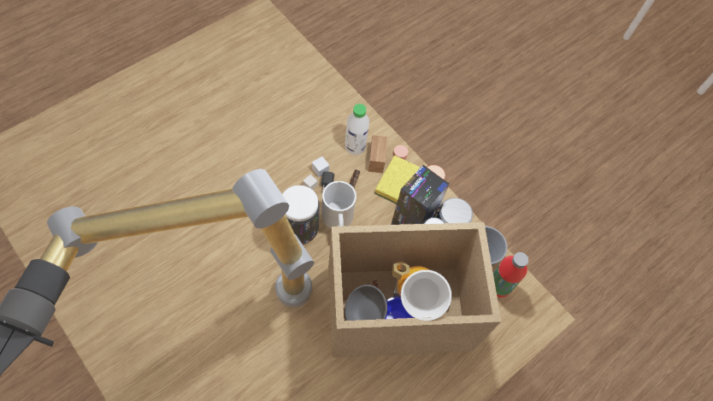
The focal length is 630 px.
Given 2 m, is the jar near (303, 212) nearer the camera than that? yes
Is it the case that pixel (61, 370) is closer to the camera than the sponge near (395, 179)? no
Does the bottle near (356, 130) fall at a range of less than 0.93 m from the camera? no
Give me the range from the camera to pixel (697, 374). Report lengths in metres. around 2.07 m
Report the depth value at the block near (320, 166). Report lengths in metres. around 1.49 m
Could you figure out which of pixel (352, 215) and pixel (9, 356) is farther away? pixel (352, 215)
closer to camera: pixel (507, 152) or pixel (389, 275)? pixel (389, 275)
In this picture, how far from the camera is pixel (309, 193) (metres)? around 1.34 m
